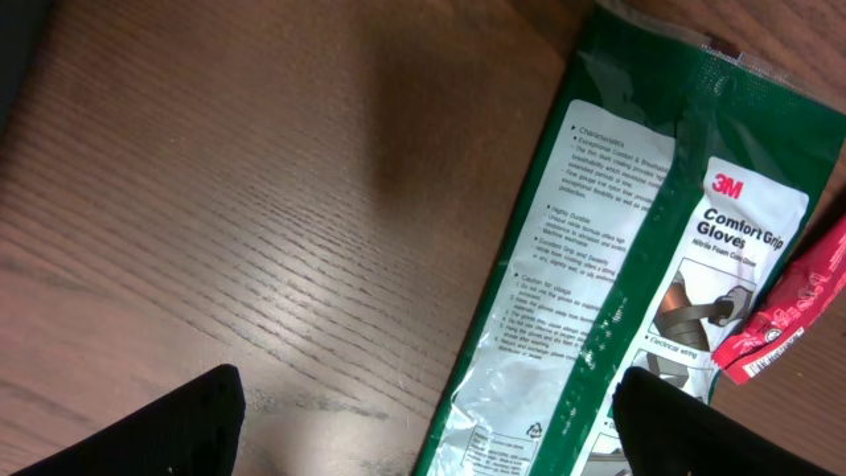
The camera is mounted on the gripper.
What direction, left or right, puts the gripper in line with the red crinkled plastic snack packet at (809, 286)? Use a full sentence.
In this image, the red crinkled plastic snack packet at (809, 286) sits on the gripper's right.
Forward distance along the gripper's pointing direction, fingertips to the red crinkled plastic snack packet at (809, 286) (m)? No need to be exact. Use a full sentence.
The gripper's remaining advance to be level with the red crinkled plastic snack packet at (809, 286) is 0.10 m.
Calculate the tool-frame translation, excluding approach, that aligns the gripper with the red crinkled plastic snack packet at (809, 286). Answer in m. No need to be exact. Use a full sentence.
The in-plane displacement from the gripper axis to the red crinkled plastic snack packet at (809, 286) amounts to 0.18 m right and 0.04 m down.
